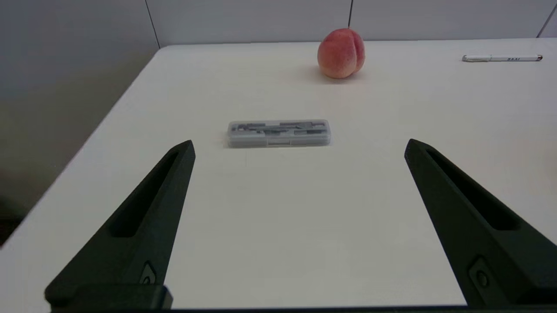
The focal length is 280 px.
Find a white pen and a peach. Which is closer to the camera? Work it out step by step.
White pen: at (490, 58), depth ≈ 51.0 cm
Peach: at (341, 53), depth ≈ 42.9 cm
Comparison: 42.9 < 51.0
Answer: peach
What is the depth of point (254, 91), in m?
0.443
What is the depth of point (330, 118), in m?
0.384
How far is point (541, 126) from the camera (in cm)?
36.3
